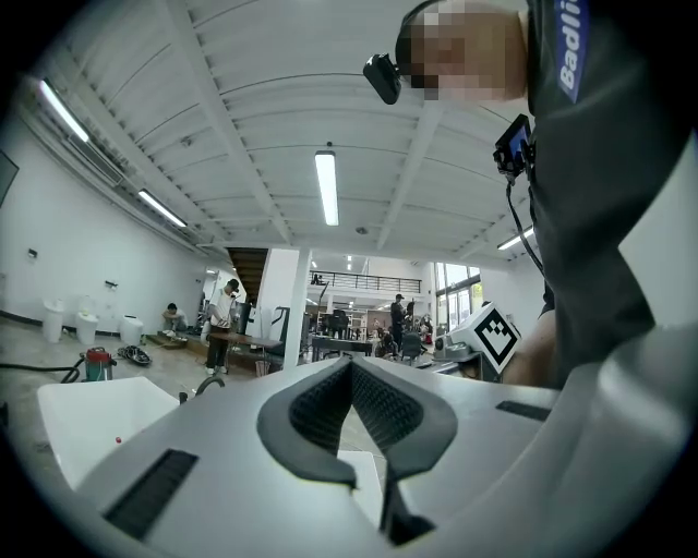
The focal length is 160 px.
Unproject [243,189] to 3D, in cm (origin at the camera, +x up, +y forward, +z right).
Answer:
(139.9, 214.2, -167.4)

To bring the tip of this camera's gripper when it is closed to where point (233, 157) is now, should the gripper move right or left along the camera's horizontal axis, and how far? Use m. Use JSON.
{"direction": "left", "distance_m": 1.319}

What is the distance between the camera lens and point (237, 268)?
14.172ft

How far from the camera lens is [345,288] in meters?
5.591

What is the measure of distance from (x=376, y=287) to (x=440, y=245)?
2.691 meters

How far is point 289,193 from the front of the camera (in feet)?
7.494

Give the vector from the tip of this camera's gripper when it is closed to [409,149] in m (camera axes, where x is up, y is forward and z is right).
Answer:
(1.432, 1.339, 0.631)

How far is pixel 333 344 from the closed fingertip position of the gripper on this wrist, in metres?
2.834

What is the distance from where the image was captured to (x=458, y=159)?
143.3 cm

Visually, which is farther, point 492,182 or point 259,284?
point 259,284

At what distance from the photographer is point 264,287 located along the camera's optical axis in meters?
3.438

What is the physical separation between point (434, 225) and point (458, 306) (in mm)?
4463

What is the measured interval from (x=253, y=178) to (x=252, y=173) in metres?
0.063

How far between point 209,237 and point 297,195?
10.121 ft

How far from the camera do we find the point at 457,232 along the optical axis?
282.6cm

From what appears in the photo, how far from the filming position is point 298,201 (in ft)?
8.068

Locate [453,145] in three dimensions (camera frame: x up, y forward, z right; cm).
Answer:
(140.4, 128.9, 109.1)

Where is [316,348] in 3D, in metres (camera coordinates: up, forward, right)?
(-1.275, 2.793, -0.598)

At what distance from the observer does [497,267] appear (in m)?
3.565

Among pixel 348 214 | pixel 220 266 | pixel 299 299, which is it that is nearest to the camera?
pixel 348 214

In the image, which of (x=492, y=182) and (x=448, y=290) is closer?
(x=492, y=182)

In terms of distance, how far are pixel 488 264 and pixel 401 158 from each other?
3.738m

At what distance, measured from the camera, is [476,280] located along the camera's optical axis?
5353mm

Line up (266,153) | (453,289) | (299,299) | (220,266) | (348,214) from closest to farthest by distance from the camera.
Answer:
(266,153)
(348,214)
(299,299)
(220,266)
(453,289)

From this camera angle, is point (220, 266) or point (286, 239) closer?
point (286, 239)

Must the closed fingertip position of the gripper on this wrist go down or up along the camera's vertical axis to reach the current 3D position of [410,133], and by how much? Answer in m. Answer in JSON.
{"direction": "up", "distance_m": 1.498}

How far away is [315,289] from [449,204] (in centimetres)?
470.7
